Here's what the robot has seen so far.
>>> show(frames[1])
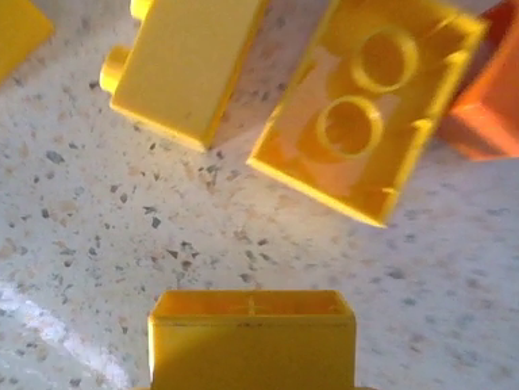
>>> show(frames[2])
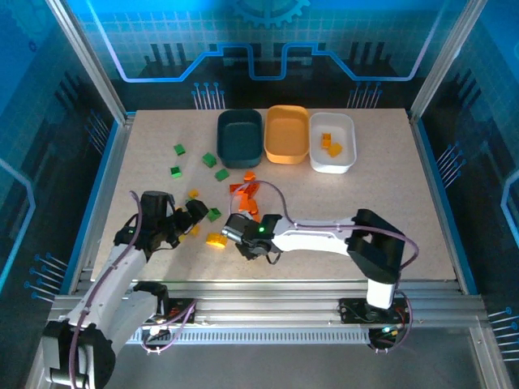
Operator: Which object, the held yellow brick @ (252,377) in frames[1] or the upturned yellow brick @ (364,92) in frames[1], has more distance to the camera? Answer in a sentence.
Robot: Checking the held yellow brick @ (252,377) in frames[1] against the upturned yellow brick @ (364,92) in frames[1], the farther from the camera turns out to be the upturned yellow brick.
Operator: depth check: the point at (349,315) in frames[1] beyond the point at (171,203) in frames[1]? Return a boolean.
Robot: False
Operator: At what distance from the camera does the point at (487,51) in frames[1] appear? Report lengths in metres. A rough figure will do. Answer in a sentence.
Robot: The point at (487,51) in frames[1] sits 0.11 m from the camera.
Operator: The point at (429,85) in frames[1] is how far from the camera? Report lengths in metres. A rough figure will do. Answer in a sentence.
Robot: The point at (429,85) in frames[1] is at a depth of 0.12 m.
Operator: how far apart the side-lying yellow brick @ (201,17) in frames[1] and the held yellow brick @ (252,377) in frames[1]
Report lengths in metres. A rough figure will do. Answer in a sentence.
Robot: The distance separating the side-lying yellow brick @ (201,17) in frames[1] and the held yellow brick @ (252,377) in frames[1] is roughly 0.06 m.
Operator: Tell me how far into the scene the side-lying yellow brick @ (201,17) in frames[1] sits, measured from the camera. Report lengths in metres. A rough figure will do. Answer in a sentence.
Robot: The z-distance from the camera to the side-lying yellow brick @ (201,17) in frames[1] is 0.10 m.
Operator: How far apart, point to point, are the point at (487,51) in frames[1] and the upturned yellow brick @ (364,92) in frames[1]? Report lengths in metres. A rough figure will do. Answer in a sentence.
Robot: The real-world distance between the point at (487,51) in frames[1] and the upturned yellow brick @ (364,92) in frames[1] is approximately 0.03 m.
